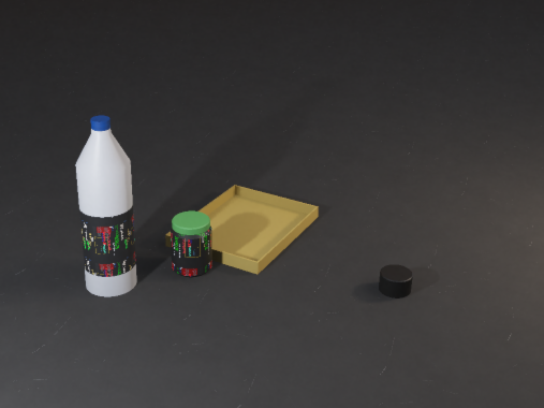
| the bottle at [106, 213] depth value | 1.30 m |
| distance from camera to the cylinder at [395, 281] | 1.37 m |
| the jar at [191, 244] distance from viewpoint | 1.39 m |
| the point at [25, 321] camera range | 1.30 m |
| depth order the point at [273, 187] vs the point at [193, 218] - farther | The point at [273, 187] |
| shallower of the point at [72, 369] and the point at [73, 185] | The point at [72, 369] |
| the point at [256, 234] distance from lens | 1.57 m |
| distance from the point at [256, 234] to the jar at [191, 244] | 0.21 m |
